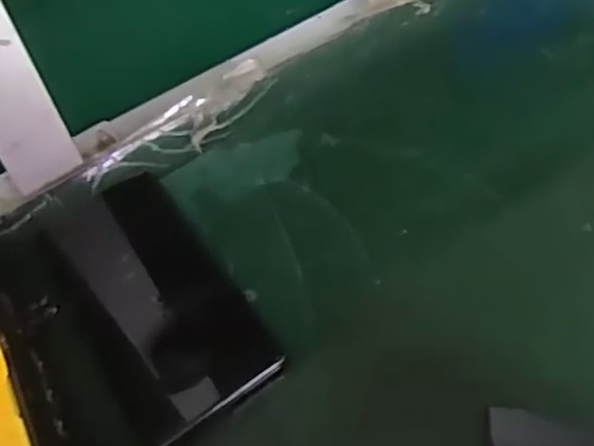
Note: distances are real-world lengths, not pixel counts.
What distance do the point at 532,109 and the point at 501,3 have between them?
0.349ft

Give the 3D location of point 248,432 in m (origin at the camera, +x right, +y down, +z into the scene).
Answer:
(-0.021, 0.095, 0.348)

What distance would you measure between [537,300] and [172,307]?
35.4 cm

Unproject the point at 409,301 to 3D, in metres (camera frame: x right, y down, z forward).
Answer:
(0.060, 0.039, 0.378)

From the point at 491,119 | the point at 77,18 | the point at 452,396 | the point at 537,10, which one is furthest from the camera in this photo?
the point at 77,18

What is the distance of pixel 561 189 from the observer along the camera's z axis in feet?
1.34

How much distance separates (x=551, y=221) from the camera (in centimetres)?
39.9

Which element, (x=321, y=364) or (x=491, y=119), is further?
(x=491, y=119)

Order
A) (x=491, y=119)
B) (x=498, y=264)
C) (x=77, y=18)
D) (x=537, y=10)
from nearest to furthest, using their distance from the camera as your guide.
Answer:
1. (x=498, y=264)
2. (x=491, y=119)
3. (x=537, y=10)
4. (x=77, y=18)

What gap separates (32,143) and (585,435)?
0.33 m

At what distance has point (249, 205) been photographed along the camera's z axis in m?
0.43

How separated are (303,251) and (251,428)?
99mm

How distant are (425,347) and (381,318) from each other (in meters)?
0.03

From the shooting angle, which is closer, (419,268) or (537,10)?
(419,268)

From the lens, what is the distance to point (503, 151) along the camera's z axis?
43.3 cm

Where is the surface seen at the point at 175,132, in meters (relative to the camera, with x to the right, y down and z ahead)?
(-0.078, -0.061, 0.460)

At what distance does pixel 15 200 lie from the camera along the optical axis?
0.45 metres

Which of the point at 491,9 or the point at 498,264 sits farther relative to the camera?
the point at 491,9

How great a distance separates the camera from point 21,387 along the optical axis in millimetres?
295

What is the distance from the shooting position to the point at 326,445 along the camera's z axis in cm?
34.2

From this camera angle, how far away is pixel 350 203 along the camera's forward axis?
42.0 centimetres

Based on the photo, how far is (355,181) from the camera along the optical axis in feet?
1.41

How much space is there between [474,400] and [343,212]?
13.0 cm
